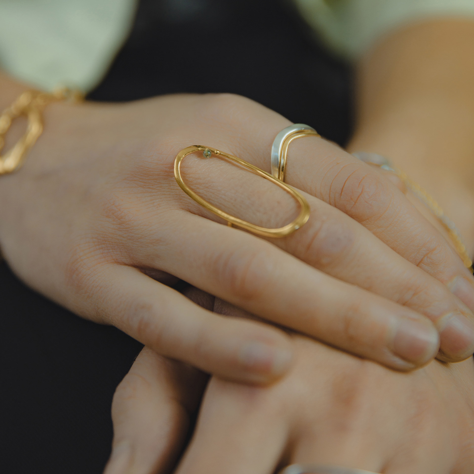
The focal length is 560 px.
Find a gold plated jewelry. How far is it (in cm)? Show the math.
Pixel: (234, 219)
Endpoints: (174, 160), (302, 225)
Size in the image = √((302 - 174)² + (225 - 160)²) = 144 px
Actual size ≈ 4.2 cm
Distance from the camera = focal length × actual size / size in the image = 560 × 4.2 / 144 = 16.3 cm
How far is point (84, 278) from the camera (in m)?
0.175
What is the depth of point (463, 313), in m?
0.160
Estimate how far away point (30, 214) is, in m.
0.199
